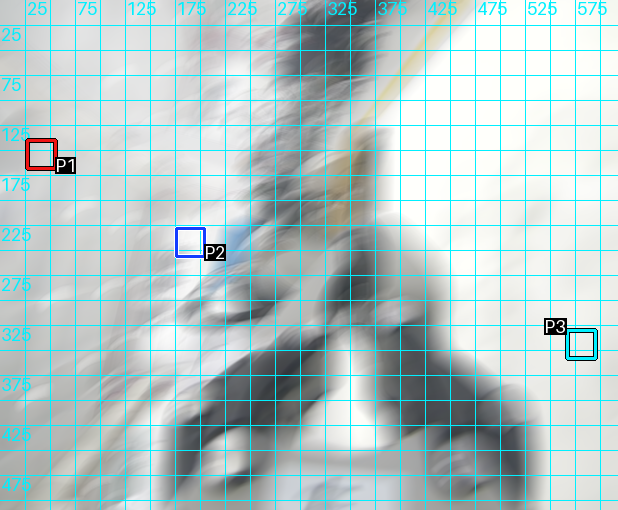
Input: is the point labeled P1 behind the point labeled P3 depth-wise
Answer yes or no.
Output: Yes
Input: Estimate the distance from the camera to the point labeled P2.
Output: The photo places the point labeled P2 at a depth of 19.9 ft.
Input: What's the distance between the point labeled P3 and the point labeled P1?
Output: As the crow flies, the point labeled P3 to the point labeled P1 is 16.4 ft.
